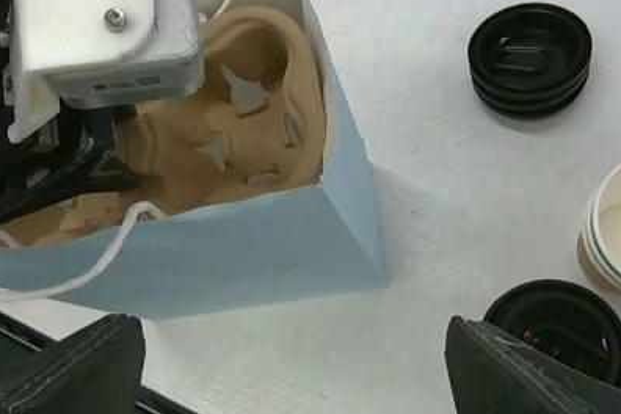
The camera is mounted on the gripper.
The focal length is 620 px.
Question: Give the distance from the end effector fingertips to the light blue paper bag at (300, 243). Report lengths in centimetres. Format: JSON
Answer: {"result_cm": 18.0}

